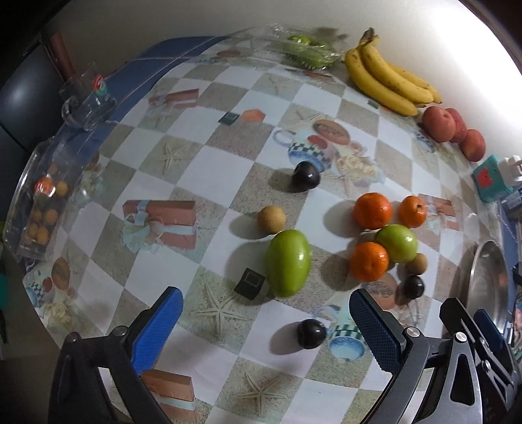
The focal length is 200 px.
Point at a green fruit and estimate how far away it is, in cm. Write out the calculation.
Location: (289, 259)
Endpoints: (286, 229), (291, 295)
Span in pixels = √((291 − 286)² + (295 − 229)²) = 66 px
True span ≈ 5.2 cm
Depth = focal length × true span / span in pixels = 200 × 5.2 / 66 = 15.8 cm
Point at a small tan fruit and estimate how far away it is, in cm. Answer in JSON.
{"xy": [417, 267], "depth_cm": 16.7}
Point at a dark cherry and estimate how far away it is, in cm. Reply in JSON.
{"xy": [310, 330], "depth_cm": 14.5}
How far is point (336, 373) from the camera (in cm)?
15.0
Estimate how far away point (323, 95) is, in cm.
25.3
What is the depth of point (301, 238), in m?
0.16
